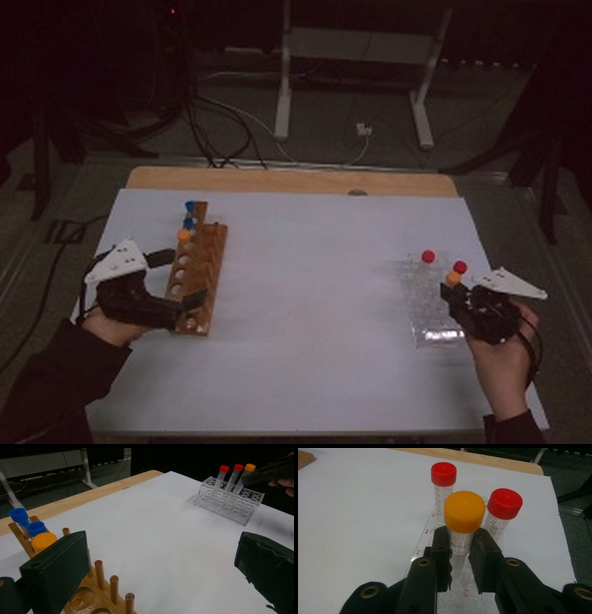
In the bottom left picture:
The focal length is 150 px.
<question>Which one is closer to the lens, the white bench near column 149, row 539 or point column 153, row 603, in this image?</question>
<answer>Point column 153, row 603.</answer>
<question>Looking at this photo, what's the depth of point column 151, row 487? In m, please.</question>
<answer>~0.543 m.</answer>
<question>Can you tell how far point column 175, row 500 is from the camera? In m, please.</question>
<answer>~0.485 m.</answer>
<question>Taking point column 137, row 596 as the reference, how far behind it is point column 34, row 503 in depth? In m, please.</question>
<answer>~1.221 m.</answer>
